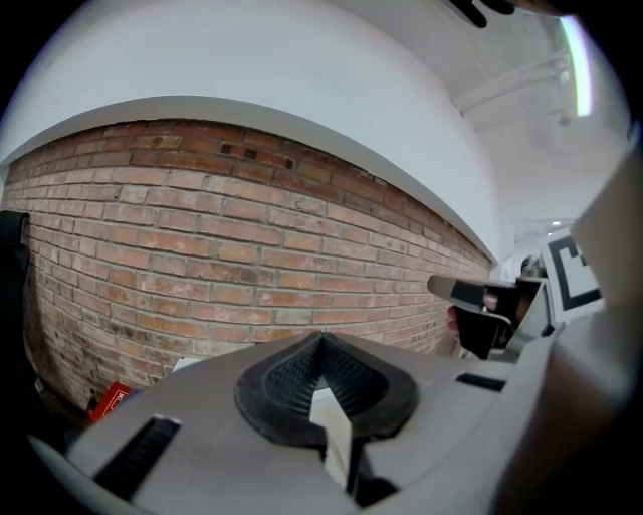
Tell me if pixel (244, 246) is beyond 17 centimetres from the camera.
yes
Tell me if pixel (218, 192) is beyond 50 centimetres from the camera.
no
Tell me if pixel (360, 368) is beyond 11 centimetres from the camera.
no
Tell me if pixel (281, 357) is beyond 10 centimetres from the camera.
no
